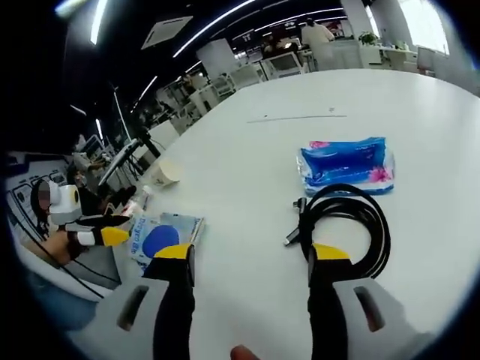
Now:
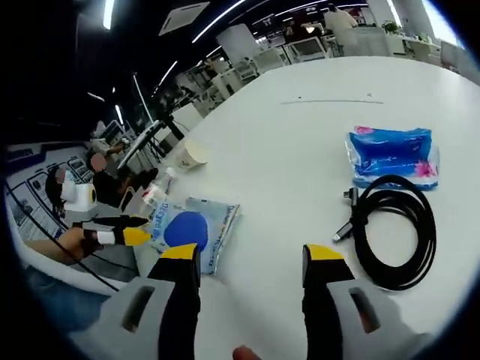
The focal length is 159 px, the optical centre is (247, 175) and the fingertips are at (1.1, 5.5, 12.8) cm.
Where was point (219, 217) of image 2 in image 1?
[188, 229]
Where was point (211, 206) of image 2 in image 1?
[182, 219]
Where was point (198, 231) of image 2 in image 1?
[171, 241]
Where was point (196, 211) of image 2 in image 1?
[169, 225]
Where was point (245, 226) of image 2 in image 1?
[210, 235]
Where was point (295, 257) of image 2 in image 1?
[256, 261]
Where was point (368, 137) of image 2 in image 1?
[319, 151]
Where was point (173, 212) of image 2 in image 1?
[150, 226]
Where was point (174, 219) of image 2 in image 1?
[150, 232]
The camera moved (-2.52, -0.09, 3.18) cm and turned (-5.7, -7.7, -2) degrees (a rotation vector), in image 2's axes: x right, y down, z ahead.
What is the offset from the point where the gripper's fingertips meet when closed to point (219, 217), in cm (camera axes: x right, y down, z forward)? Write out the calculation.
Same point in image 1: (188, 229)
Lens distortion: small
Without the rotation = (188, 229) rotated by (5.7, 7.7, 2) degrees = (211, 209)
Parallax in x = 211 - 219 = -8 px, too small to triangulate
Depth ≈ 22.2 cm
Right of the camera ≈ -4.1 cm
Down from the camera ≈ 6.1 cm
Offset = (right, down, depth) - fingertips = (-4.1, 6.1, 22.2) - (1.1, 5.5, 12.8) = (-5.2, 0.6, 9.4) cm
Between the fingers? no
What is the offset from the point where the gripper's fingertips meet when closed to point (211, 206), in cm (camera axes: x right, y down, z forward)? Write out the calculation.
Same point in image 1: (182, 219)
Lens distortion: small
Without the rotation = (182, 219) rotated by (5.7, 7.7, 2) degrees = (206, 199)
Parallax in y = 199 - 206 = -7 px, too small to triangulate
Depth ≈ 24.5 cm
Right of the camera = (x - centre x) * depth / focal length = (211 - 247) * 24.5 / 159 = -5.5 cm
Down from the camera = (y - centre y) * depth / focal length = (206 - 175) * 24.5 / 159 = 4.8 cm
Offset = (right, down, depth) - fingertips = (-5.5, 4.8, 24.5) - (1.1, 5.5, 12.8) = (-6.6, -0.7, 11.7) cm
Between the fingers? no
